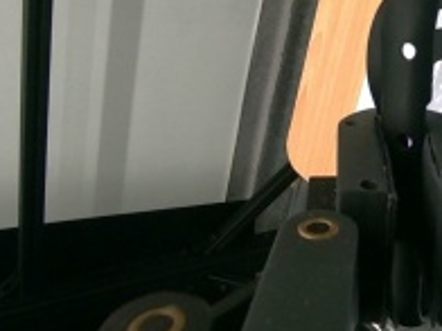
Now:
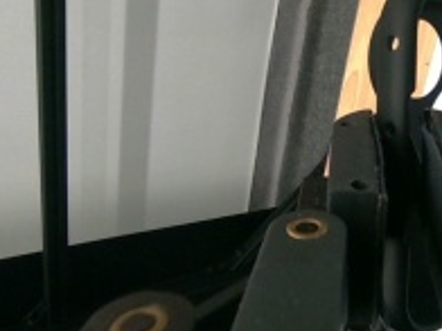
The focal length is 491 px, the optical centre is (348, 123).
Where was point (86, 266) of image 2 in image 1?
[61, 242]
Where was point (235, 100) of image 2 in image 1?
[217, 88]
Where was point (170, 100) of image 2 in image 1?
[152, 84]
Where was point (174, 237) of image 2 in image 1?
[150, 218]
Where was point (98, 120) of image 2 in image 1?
[79, 100]
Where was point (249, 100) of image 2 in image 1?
[231, 89]
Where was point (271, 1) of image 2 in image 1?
out of view
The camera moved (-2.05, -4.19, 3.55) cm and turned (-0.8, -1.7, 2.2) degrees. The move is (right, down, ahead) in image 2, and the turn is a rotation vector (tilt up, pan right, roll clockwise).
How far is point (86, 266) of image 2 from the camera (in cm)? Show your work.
Same point in image 1: (61, 242)
Lens distortion: small
Without the rotation = (61, 242) rotated by (0.8, 1.7, -2.2) degrees = (86, 243)
Disparity in y = 243 − 266 = -23 px
Pixels from centre = 243 − 123 = 120 px
Depth = (focal length × move down − pixels from centre × move ahead) / disparity = (491 × (-4.19) − 120 × 3.55) / (-23) = (-2057.29 − 426) / (-23) = -2483.29 / (-23) = 108.0 cm
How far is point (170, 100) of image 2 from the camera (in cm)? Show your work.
Same point in image 1: (152, 84)
Lens distortion: small
Without the rotation = (152, 84) rotated by (0.8, 1.7, -2.2) degrees = (167, 85)
Disparity in y = 85 − 100 = -15 px
Pixels from centre = 85 − 123 = -38 px
Depth = (focal length × move down − pixels from centre × move ahead) / disparity = (491 × (-4.19) − (-38) × 3.55) / (-15) = (-2057.29 − (-134.9)) / (-15) = -1922.39 / (-15) = 128.2 cm
